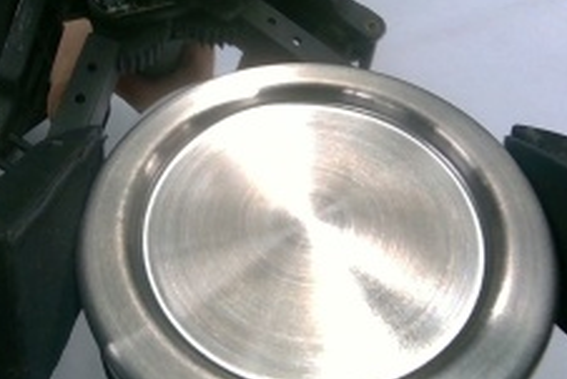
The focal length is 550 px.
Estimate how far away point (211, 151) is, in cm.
8.6
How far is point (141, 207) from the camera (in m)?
0.080
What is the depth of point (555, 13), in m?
0.464
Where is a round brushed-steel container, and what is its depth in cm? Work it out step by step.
Location: (317, 259)
Edges: (81, 245), (550, 245)
Size in the image = 550 - 81 = 469 px
Actual size ~ 6.6 cm
Distance = focal length * actual size / size in the image = 550 * 6.6 / 469 = 7.7 cm
